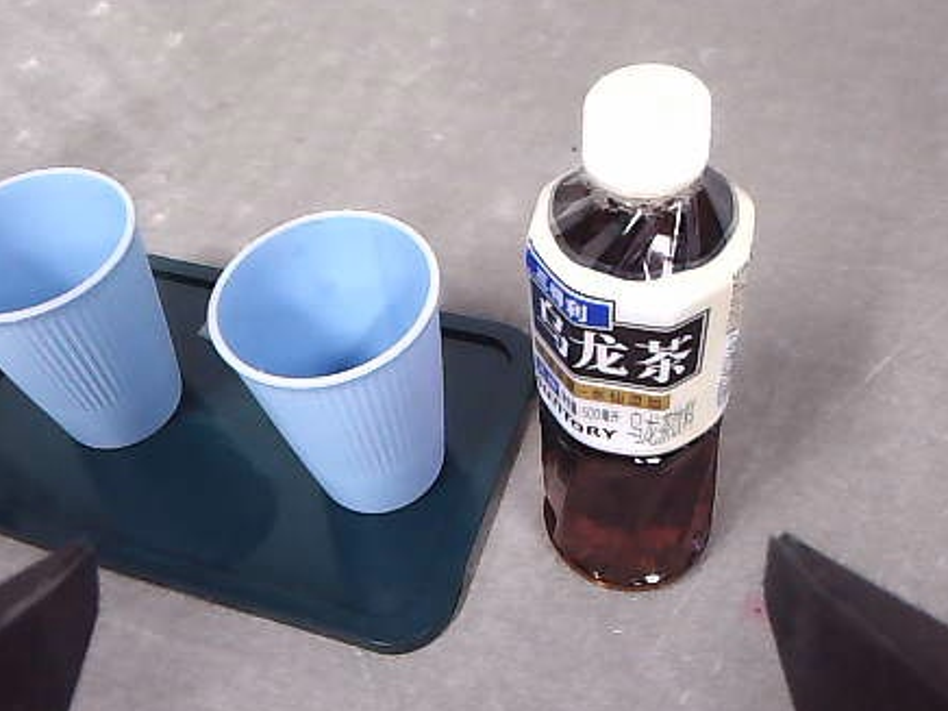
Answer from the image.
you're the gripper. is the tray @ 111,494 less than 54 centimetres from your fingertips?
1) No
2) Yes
2)
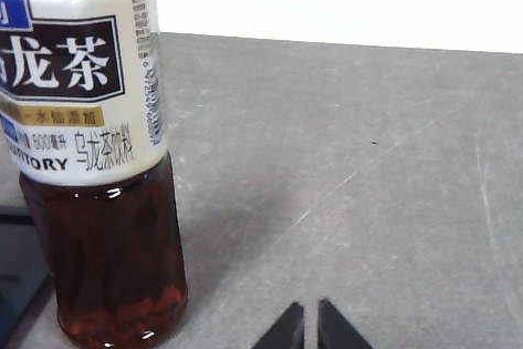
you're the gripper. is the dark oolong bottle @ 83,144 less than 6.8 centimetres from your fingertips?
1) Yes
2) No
2)
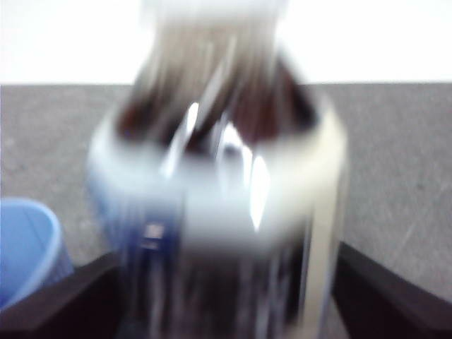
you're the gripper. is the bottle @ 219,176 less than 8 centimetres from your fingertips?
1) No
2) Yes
2)
